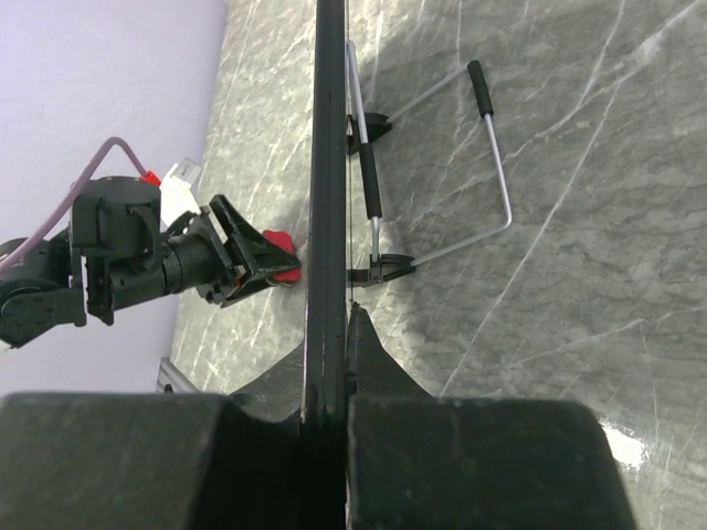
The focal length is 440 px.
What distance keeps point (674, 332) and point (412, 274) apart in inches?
7.91

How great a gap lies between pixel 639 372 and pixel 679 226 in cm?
8.7

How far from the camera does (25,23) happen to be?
654 mm

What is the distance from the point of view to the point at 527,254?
312 mm

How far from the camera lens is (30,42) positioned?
2.165 feet

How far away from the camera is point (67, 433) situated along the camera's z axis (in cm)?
3.2

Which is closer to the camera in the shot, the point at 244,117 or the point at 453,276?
the point at 453,276

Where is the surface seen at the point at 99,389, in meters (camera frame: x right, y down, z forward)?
(-0.485, 0.233, 0.792)

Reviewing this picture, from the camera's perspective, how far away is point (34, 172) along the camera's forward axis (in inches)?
26.81

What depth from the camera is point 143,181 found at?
0.38 meters

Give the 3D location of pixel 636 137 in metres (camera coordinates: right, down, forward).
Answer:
(0.170, -0.078, 0.266)

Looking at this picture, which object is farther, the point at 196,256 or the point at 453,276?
the point at 196,256

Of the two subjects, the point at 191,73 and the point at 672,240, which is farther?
the point at 191,73

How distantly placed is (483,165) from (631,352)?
6.83 inches

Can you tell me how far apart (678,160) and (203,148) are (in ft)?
2.59

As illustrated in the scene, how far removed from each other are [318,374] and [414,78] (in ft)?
1.29

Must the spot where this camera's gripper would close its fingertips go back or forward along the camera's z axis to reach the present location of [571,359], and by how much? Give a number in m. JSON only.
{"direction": "forward", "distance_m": 0.131}

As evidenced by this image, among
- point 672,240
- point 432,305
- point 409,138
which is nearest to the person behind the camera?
point 672,240

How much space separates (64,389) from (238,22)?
0.72 meters

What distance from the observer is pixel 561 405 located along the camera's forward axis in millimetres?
34

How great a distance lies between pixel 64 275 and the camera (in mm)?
368

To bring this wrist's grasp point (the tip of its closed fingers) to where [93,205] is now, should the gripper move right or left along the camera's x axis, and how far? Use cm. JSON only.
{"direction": "left", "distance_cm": 20.9}

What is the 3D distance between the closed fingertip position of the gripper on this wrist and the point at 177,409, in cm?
11.7

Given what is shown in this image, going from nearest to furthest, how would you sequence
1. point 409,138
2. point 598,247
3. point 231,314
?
point 598,247, point 409,138, point 231,314

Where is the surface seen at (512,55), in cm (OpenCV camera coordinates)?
(11.8, -16.4, 33.9)

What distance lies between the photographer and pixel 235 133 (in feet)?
2.35

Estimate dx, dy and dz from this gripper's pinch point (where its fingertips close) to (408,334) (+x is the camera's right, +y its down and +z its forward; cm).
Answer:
(4.6, 4.5, 23.8)
